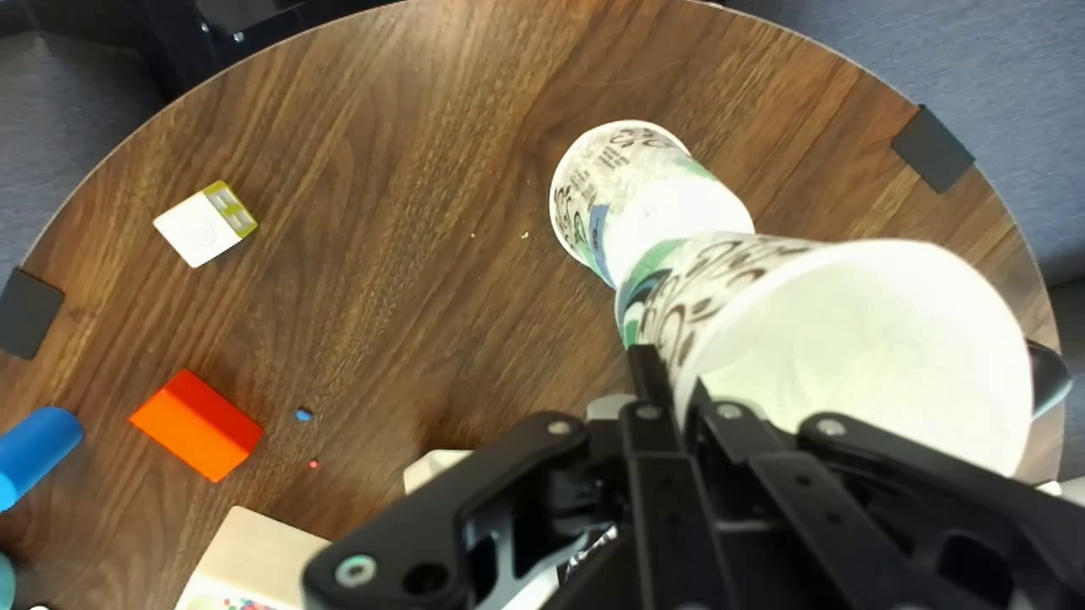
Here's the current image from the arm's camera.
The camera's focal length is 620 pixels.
- Counting objects from the left edge of the photo, would the cup @ (623, 196) be counted before the small cube @ (208, 221)?
- No.
- If the photo were rotated a quarter turn clockwise, would the small cube @ (208, 221) end up nearer the top or bottom?
- Top.
- Seen by the camera, which item is not farther left, the blue cylinder @ (39, 441) or the cup @ (623, 196)?
- The cup.
- Panning which way, left or right, would be sensible if you want the blue cylinder @ (39, 441) centred in the shot?
- Left.
